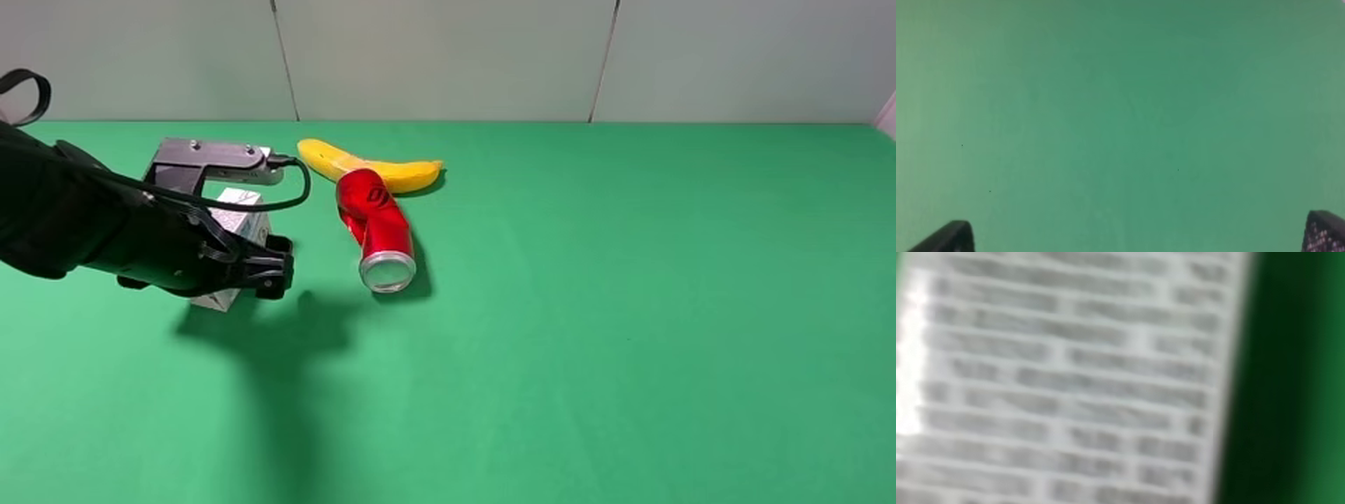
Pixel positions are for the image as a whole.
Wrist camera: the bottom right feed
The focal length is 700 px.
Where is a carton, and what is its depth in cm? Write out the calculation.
Location: (1082, 318)
Edges: (897, 267), (1239, 325)
Apparent size = √((1239 - 897)² + (325 - 267)²) = 347 px
Physical size ≈ 4.0 cm
Depth = focal length · physical size / apparent size = 700 · 4.0 / 347 = 8.1 cm
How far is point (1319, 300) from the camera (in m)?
0.142
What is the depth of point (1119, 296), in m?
0.080
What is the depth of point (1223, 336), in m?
0.079
